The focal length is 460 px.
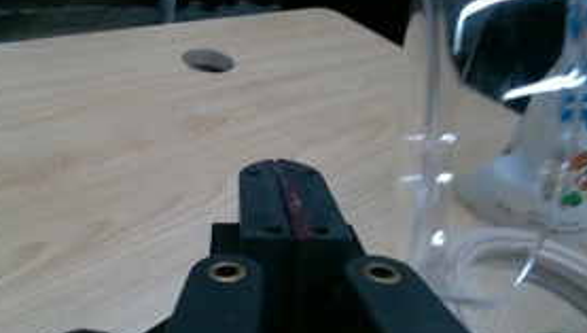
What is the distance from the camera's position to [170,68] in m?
0.40

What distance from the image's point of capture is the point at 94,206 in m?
0.26

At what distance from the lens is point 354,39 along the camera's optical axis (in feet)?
1.84

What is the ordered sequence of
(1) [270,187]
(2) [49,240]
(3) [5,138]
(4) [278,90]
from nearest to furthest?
(1) [270,187] → (2) [49,240] → (3) [5,138] → (4) [278,90]

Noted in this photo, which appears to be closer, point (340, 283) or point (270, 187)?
point (340, 283)

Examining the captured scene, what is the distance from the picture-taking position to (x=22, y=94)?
1.048 ft

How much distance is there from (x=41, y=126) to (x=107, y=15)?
5.349 ft

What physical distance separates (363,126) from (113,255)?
0.796 ft

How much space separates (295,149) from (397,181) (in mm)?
78

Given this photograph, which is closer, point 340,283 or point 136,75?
point 340,283

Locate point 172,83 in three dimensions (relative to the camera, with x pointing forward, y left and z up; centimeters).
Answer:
(38.4, 10.3, 7.1)

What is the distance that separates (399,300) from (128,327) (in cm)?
17.4

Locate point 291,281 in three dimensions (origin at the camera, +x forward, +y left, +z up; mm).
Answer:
(84, 1, -21)

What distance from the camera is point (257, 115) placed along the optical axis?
37.6 cm

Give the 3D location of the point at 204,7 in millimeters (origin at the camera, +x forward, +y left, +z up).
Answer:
(2122, 418, 742)

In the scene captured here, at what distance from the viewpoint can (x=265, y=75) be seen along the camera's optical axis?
0.44 m

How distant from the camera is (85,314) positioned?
0.665 feet

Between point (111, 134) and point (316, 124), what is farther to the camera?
point (316, 124)

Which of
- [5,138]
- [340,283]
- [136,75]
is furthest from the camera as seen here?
[136,75]

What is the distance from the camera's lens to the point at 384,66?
0.51 metres

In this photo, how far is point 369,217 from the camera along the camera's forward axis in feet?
1.02

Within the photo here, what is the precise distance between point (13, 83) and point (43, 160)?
0.10 m

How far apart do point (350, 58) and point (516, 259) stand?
0.37 m
